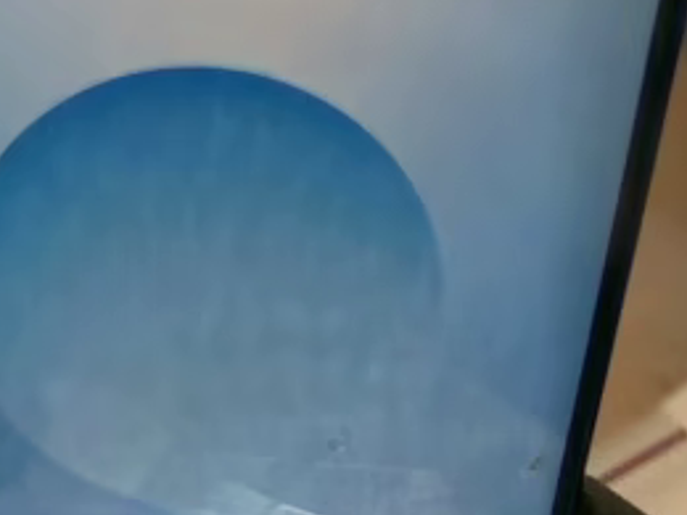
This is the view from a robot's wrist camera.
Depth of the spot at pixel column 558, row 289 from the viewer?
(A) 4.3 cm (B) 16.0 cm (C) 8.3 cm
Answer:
(C)
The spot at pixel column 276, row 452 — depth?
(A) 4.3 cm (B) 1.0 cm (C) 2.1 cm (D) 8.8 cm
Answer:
(D)
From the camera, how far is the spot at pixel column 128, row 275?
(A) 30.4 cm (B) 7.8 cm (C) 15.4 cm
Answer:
(B)
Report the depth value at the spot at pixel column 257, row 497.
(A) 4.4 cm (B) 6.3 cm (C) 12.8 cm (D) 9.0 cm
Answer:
(D)
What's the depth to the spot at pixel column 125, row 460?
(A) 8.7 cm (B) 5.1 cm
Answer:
(A)
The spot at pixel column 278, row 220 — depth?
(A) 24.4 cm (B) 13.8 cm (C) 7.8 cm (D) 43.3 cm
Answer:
(C)
